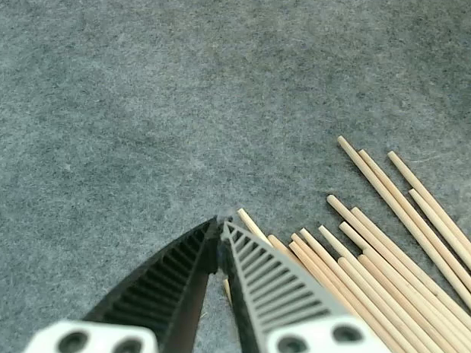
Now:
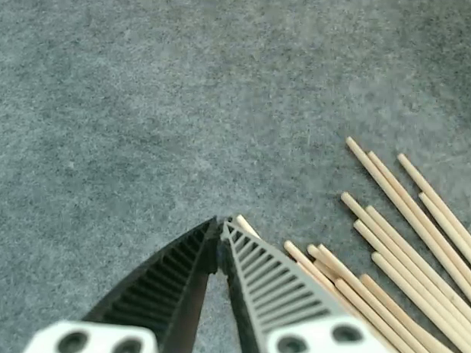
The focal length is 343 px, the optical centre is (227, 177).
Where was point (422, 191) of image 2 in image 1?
[412, 187]
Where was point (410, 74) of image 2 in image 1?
[400, 73]
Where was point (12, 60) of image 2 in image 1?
[8, 65]
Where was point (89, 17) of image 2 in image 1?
[83, 21]
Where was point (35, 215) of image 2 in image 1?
[33, 217]
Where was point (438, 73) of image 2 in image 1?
[427, 72]
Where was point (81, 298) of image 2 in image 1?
[79, 297]
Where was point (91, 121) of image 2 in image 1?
[87, 124]
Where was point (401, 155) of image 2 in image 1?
[391, 152]
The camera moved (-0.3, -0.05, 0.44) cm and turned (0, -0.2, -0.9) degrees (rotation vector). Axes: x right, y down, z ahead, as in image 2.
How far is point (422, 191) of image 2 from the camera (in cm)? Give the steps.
Match in image 1: (412, 187)
Lens distortion: small
With the camera's turn undone = (412, 187) rotated by (0, 0.2, 0.9) degrees = (413, 190)
Disparity in x = 413 − 422 = -9 px, too small to triangulate
Estimated depth ≈ 22.0 cm
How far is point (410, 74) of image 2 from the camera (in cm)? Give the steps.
Match in image 1: (400, 73)
Lens distortion: small
With the camera's turn undone = (400, 73) rotated by (0, 0.2, 0.9) degrees = (403, 76)
Disparity in x = 403 − 410 = -7 px, too small to triangulate
Estimated depth ≈ 24.8 cm
